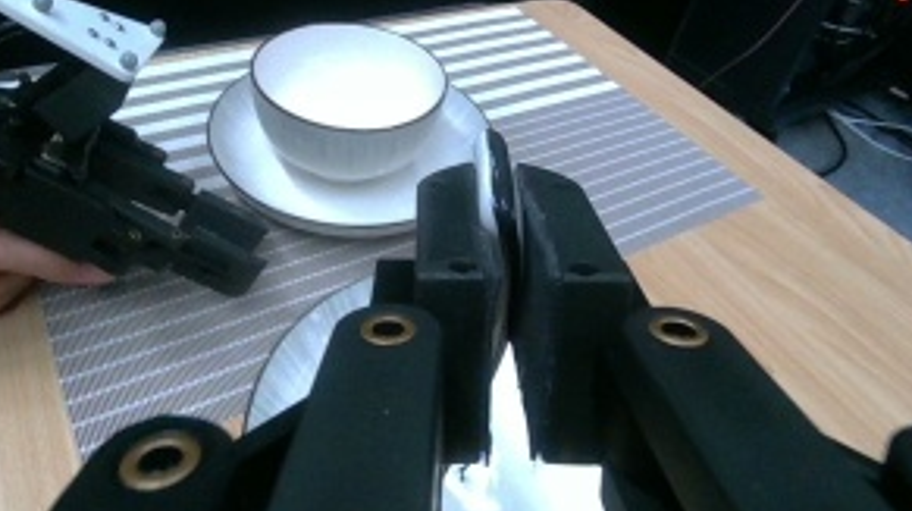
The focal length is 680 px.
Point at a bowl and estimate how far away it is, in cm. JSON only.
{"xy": [349, 83], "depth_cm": 44.7}
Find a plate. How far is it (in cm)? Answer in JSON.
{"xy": [358, 208], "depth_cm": 40.7}
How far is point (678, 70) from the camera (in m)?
1.568
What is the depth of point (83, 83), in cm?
26.4
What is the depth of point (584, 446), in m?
0.080
